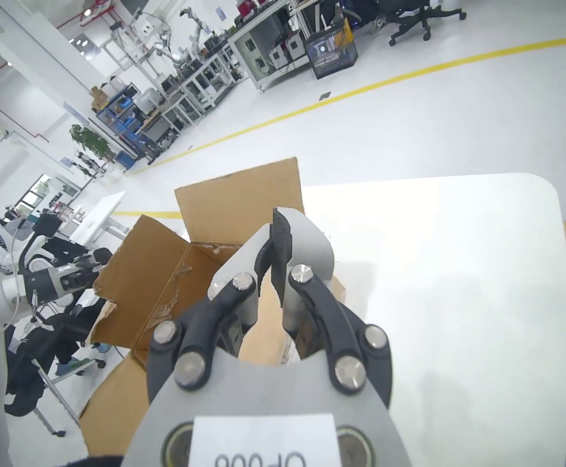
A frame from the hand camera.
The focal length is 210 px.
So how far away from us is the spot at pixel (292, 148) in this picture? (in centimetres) 200
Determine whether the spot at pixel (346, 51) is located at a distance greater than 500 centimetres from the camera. no
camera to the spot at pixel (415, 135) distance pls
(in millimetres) 1303
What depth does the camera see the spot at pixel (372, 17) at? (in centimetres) 248
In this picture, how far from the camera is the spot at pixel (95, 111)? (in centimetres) 501
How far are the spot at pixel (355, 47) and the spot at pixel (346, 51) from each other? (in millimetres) 162
